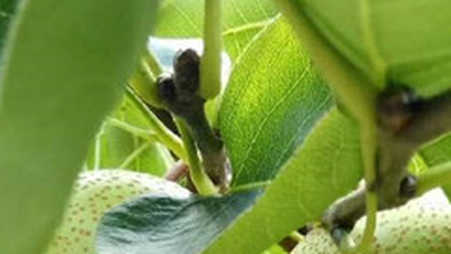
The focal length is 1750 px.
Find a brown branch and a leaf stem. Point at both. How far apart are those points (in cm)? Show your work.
Brown branch: at (194, 113), depth ≈ 47.3 cm
Leaf stem: at (194, 162), depth ≈ 49.7 cm
Offset in the image plane ≈ 1.0 cm
Depth offset = 49.7 − 47.3 = 2.4 cm
Straight-line distance = √(offset in the image plane² + depth offset²) = √(1.0² + 2.4²) = 2.6 cm
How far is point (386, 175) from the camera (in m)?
0.356
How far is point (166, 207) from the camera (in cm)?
44.9
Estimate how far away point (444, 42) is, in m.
0.334
